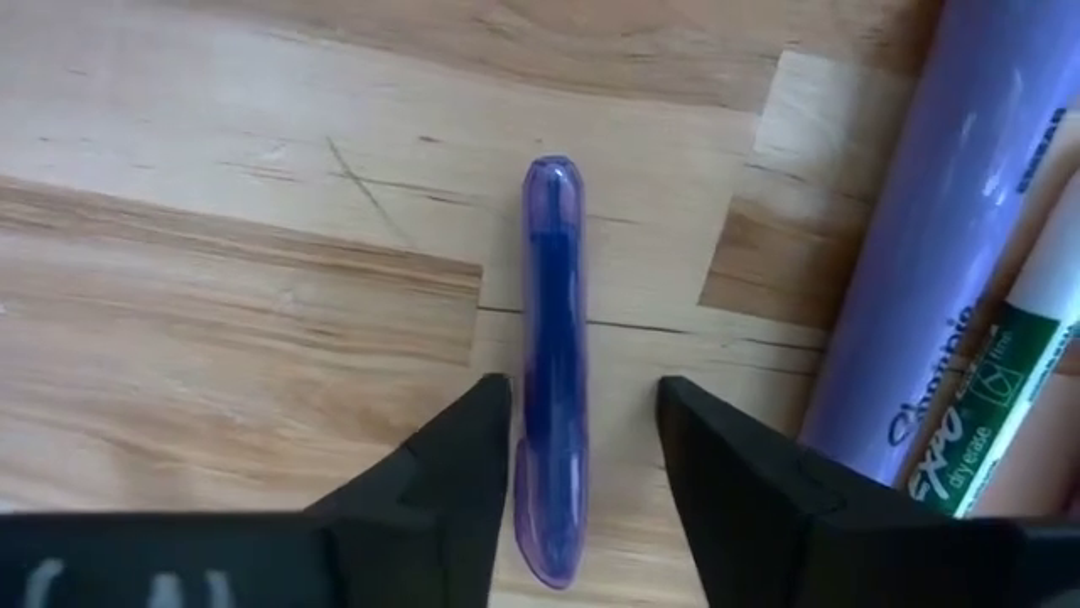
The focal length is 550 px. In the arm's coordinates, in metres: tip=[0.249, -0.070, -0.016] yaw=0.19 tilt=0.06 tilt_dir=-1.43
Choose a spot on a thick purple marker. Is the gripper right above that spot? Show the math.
Thick purple marker: pixel (935, 254)
Where the gripper would land: (594, 404)
Error right in the image ≈ 0.049 m
Error up in the image ≈ 0.036 m
Image right, in the arm's axes = (cos(yaw), sin(yaw)) = (cos(0.19), sin(0.19)) = (0.982, 0.189)
Image up, in the arm's axes = (-sin(yaw), cos(yaw)) = (-0.189, 0.982)
Move = error right × image right + error up × image up = 0.049 × (0.982, 0.189) + 0.036 × (-0.189, 0.982) = (0.041, 0.045) m
New position = tip + move = (0.249, -0.070) + (0.041, 0.045) = (0.290, -0.025) m
Length of the move = √(0.041² + 0.045²) = 0.061 m
Lined up (within 0.02 m)? 0.061 ≥ 0.02, so no
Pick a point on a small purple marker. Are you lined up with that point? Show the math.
Small purple marker: pixel (550, 353)
Where the gripper would land: (594, 404)
Error right in the image ≈ -0.009 m
Error up in the image ≈ 0.019 m
Image right, in the arm's axes = (cos(yaw), sin(yaw)) = (cos(0.19), sin(0.19)) = (0.982, 0.189)
Image up, in the arm's axes = (-sin(yaw), cos(yaw)) = (-0.189, 0.982)
Move = error right × image right + error up × image up = -0.009 × (0.982, 0.189) + 0.019 × (-0.189, 0.982) = (-0.012, 0.017) m
New position = tip + move = (0.249, -0.070) + (-0.012, 0.017) = (0.237, -0.053) m
Length of the move = √((-0.012)² + 0.017²) = 0.021 m
Lined up (within 0.02 m)? 0.021 ≥ 0.02, so no
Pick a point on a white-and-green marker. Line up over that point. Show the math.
White-and-green marker: pixel (1013, 397)
Where the gripper would land: (594, 404)
Error right in the image ≈ 0.071 m
Error up in the image ≈ 0.010 m
Image right, in the arm's axes = (cos(yaw), sin(yaw)) = (cos(0.19), sin(0.19)) = (0.982, 0.189)
Image up, in the arm's axes = (-sin(yaw), cos(yaw)) = (-0.189, 0.982)
Move = error right × image right + error up × image up = 0.071 × (0.982, 0.189) + 0.010 × (-0.189, 0.982) = (0.068, 0.023) m
New position = tip + move = (0.249, -0.070) + (0.068, 0.023) = (0.317, -0.047) m
Length of the move = √(0.068² + 0.023²) = 0.072 m
Lined up before the move (within 0.02 m)? 0.072 ≥ 0.02, so no
